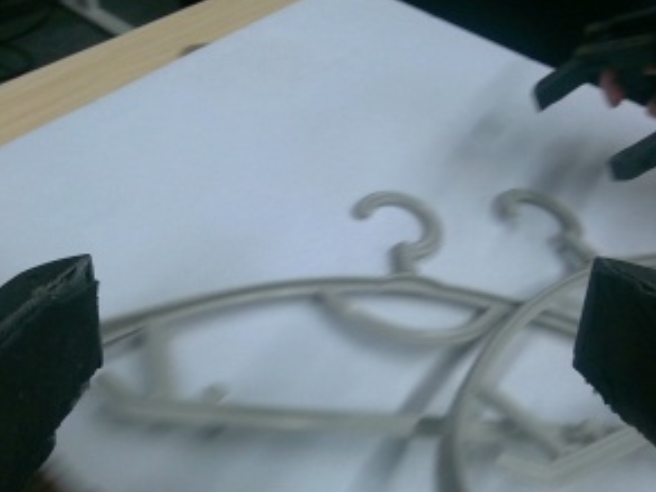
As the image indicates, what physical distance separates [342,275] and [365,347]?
5.3cm

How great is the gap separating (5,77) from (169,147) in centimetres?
144.3

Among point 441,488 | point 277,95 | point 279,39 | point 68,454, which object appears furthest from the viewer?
point 279,39

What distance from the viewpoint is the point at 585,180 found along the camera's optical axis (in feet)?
1.448

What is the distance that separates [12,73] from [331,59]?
1.415 metres

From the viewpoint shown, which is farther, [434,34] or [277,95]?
[434,34]

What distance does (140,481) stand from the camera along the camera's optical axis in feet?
0.735

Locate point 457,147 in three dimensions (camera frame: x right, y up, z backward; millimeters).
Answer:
(114, 88, -441)

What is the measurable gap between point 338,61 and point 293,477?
40.0cm

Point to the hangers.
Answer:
(403, 297)

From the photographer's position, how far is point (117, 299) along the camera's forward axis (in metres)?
0.284

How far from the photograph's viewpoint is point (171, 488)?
0.739 ft

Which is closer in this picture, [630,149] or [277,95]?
[630,149]

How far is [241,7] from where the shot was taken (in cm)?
57.4

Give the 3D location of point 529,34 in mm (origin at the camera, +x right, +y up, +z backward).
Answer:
(272, 287, -675)

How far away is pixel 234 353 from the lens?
0.276 metres

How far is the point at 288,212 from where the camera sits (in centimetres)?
35.4

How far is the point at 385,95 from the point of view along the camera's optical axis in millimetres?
477
